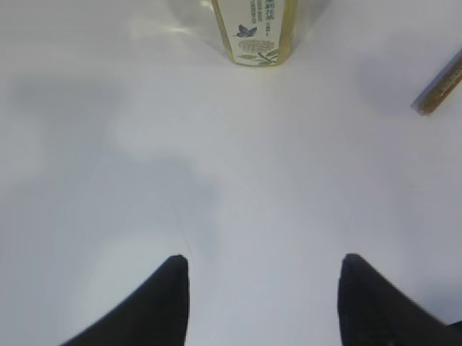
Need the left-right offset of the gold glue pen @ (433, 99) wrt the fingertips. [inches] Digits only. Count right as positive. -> +6
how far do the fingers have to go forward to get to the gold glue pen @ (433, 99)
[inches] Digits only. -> 10
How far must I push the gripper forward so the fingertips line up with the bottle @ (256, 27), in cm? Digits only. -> 20
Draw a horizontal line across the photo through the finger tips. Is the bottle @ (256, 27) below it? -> no
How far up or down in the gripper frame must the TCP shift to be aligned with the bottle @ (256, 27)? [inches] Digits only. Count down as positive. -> -3
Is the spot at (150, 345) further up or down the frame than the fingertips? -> down
